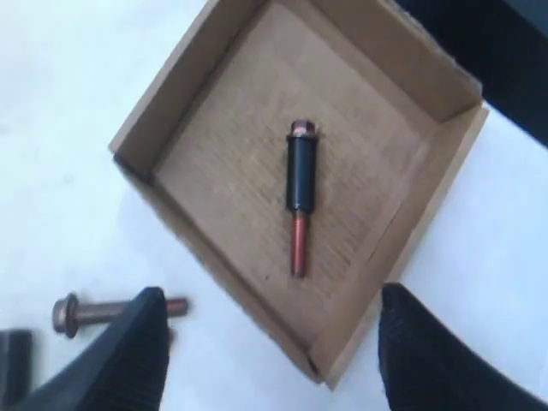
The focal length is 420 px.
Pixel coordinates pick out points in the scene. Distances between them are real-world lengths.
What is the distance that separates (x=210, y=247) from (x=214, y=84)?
0.318 ft

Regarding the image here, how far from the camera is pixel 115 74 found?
0.796ft

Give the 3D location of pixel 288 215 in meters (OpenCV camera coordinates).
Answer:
(0.007, 0.016, 0.245)

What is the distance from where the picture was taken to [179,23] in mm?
252

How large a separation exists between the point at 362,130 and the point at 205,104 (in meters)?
0.095

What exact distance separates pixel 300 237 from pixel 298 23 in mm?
133

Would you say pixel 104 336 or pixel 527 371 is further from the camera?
pixel 527 371

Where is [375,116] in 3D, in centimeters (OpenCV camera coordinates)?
(6.0, -4.3, 25.8)

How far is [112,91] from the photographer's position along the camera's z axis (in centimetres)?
24.1

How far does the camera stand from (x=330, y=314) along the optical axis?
238mm

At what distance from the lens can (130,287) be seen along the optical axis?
0.225m

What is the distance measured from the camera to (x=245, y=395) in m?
0.220

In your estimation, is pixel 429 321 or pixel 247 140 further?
pixel 247 140

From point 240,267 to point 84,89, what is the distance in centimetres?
13.3

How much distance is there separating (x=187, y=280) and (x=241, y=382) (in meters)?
0.060

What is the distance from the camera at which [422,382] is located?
0.303 ft

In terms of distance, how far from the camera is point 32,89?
0.238 m

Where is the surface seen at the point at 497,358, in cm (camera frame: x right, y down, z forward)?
(12.0, 9.3, 23.2)

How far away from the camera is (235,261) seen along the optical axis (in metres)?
0.238

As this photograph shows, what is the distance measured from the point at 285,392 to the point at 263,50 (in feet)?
0.638
